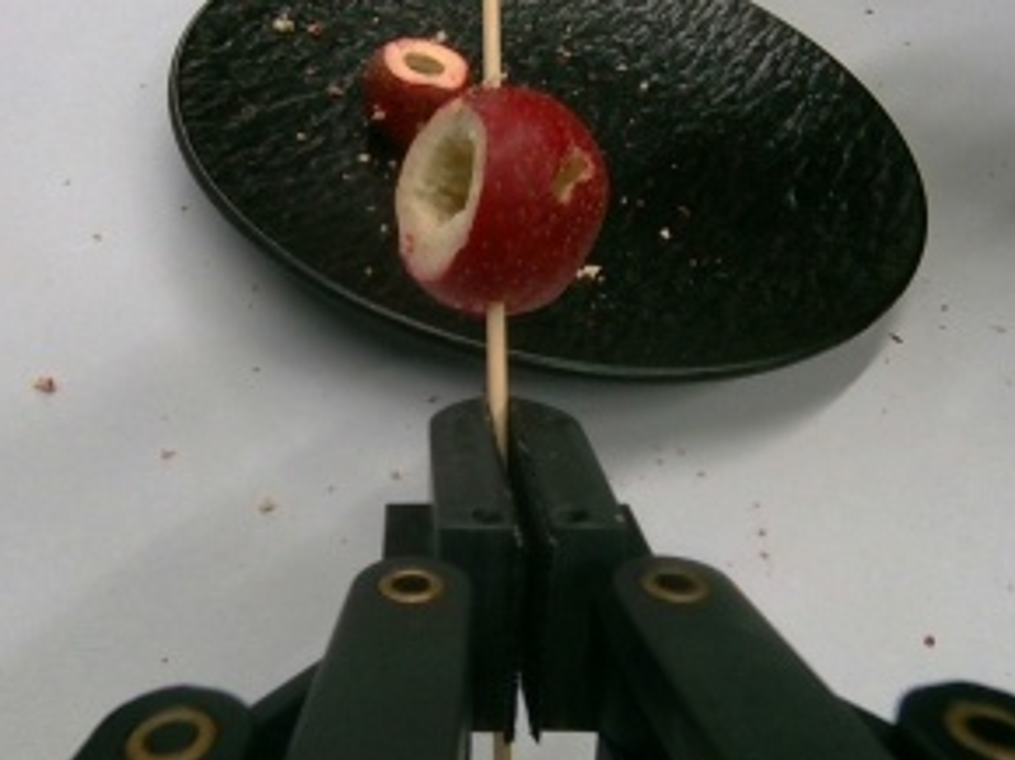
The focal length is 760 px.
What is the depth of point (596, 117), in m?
0.23
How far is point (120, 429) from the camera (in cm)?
15.8
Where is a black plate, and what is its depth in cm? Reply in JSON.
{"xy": [761, 236], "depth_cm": 20.2}
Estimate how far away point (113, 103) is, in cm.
22.4
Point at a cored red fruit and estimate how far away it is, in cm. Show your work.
Pixel: (505, 183)
Edges: (448, 303), (550, 100)
Size in the image = √((550 − 448)² + (303 − 100)²) = 227 px
Physical size ≈ 2.6 cm
Depth = focal length × physical size ÷ size in the image = 760 × 2.6 ÷ 227 = 8.7 cm
